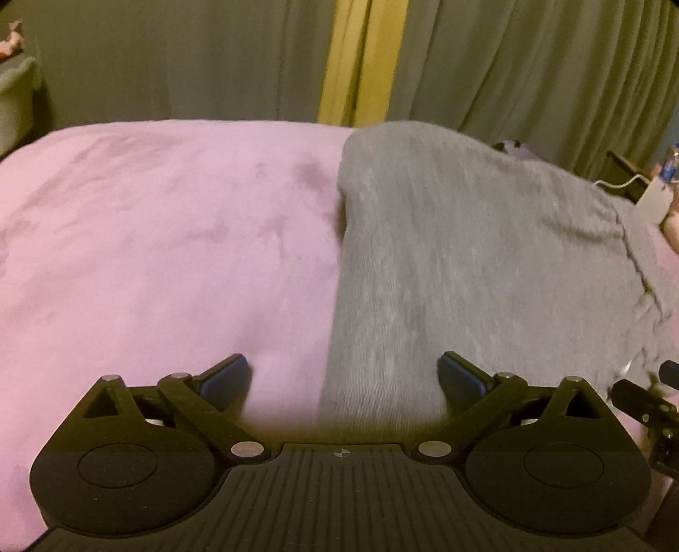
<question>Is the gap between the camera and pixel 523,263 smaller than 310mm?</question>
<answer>yep</answer>
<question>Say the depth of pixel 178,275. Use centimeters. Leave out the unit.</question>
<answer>21.6</answer>
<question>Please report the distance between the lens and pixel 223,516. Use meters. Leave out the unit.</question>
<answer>0.041</answer>
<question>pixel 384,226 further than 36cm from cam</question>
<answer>nope</answer>
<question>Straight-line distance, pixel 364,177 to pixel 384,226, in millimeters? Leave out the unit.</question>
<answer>37</answer>
